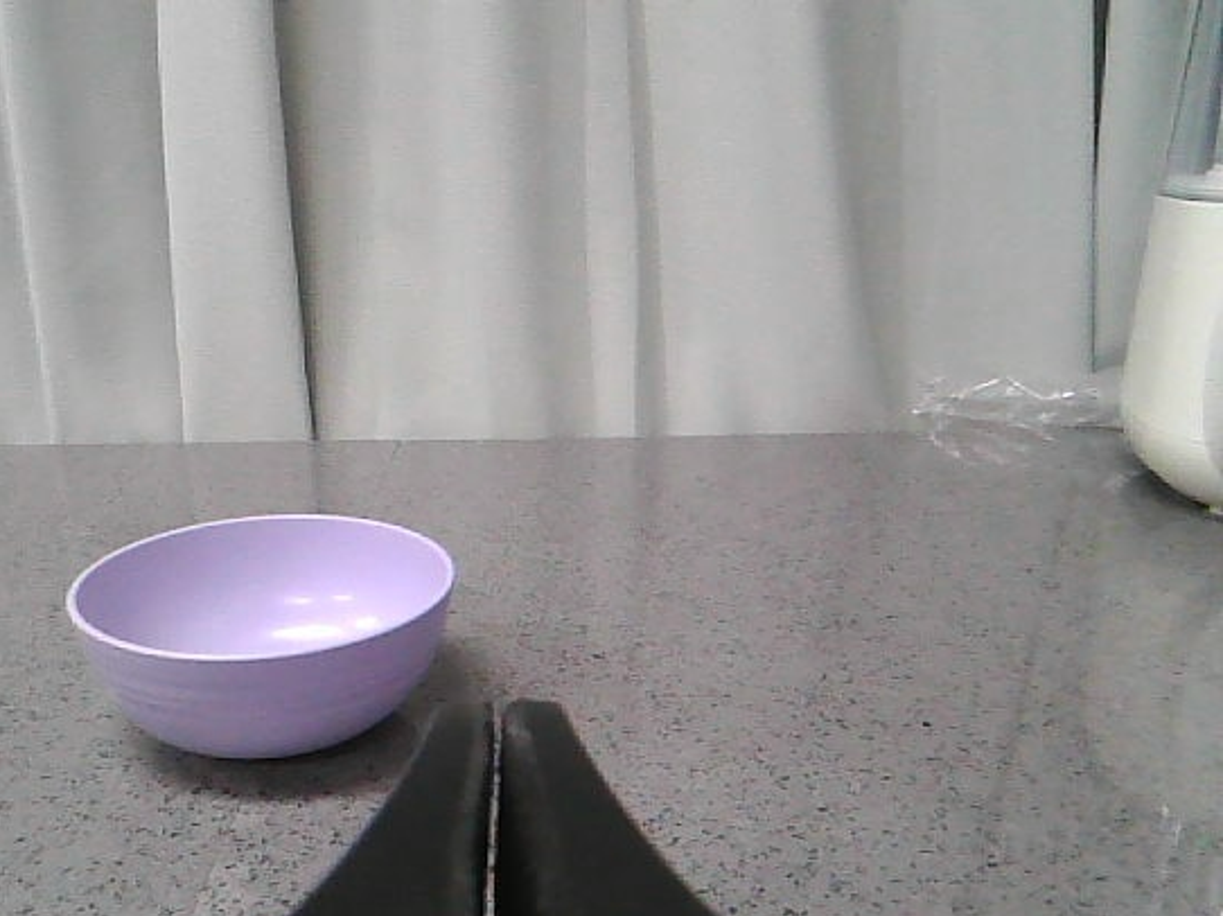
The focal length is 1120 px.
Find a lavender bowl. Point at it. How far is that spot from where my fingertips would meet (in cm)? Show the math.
Where the fingertips would meet: at (498, 791), depth ≈ 12.0 cm
Lavender bowl: at (271, 632), depth ≈ 44.8 cm
Ahead = object depth - fingertip depth = 44.8 - 12.0 = 32.8 cm
Right of the fingertips ≈ -9.0 cm
Down from the fingertips ≈ 1.8 cm
Total distance = sqrt(ahead^2 + right^2 + down^2) = sqrt(32.8^2 + (-9.0)^2 + 1.8^2) = 34.1 cm
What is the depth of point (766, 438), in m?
0.795
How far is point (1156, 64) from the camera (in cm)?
69.7
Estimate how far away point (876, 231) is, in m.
0.782
